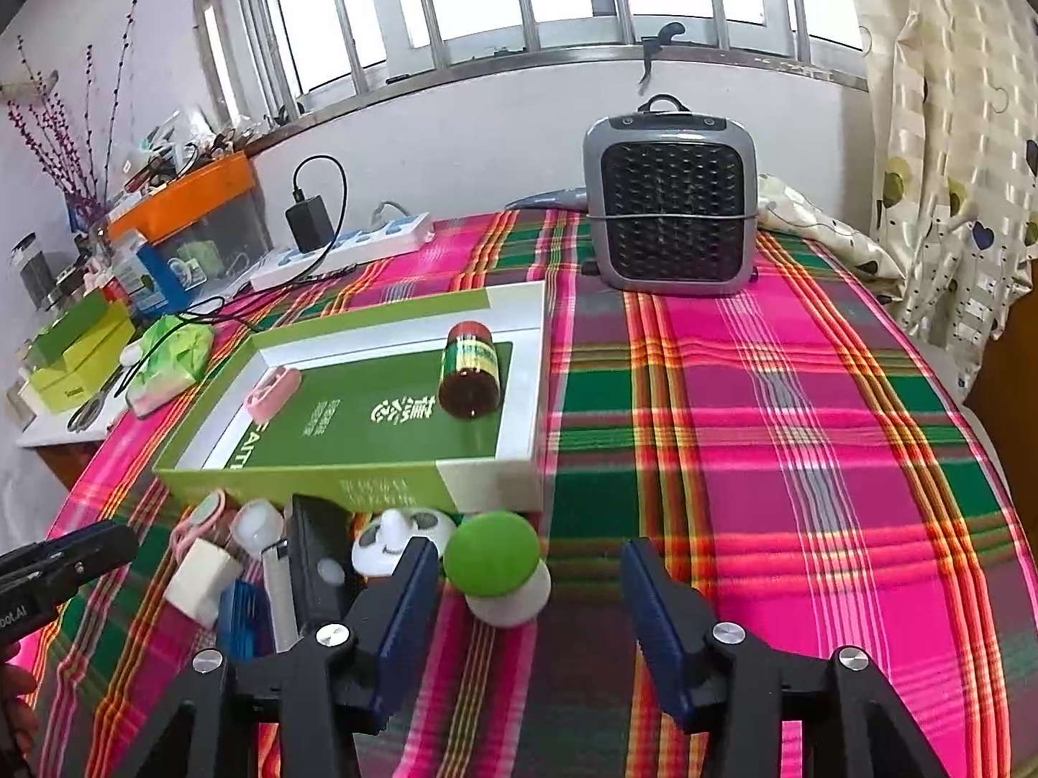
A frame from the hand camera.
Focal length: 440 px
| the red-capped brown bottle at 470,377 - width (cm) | 3 |
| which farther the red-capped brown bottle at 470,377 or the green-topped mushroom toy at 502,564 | red-capped brown bottle |
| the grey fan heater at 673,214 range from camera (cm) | 25 |
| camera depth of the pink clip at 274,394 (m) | 0.27 |
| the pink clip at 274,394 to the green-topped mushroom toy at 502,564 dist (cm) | 22 |
